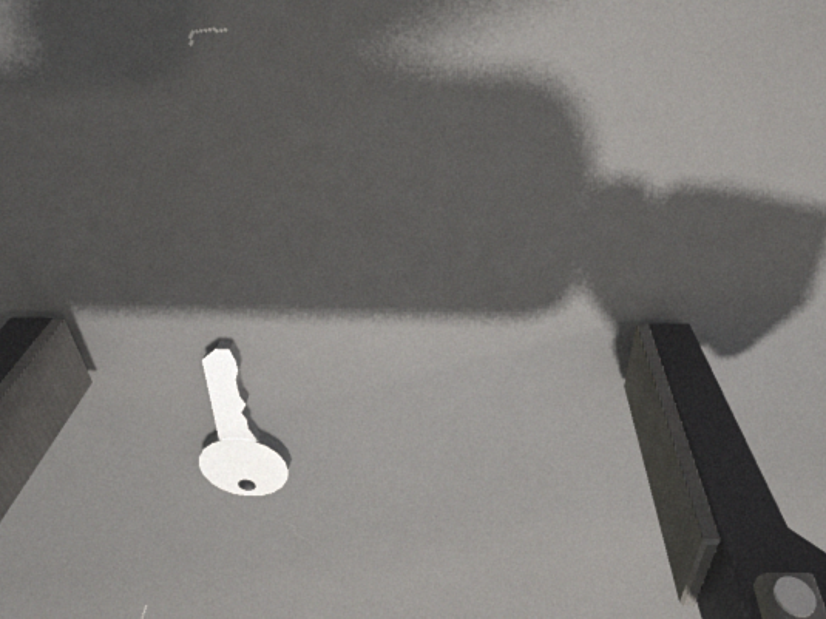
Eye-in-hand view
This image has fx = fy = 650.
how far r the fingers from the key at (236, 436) about 1.4 inches
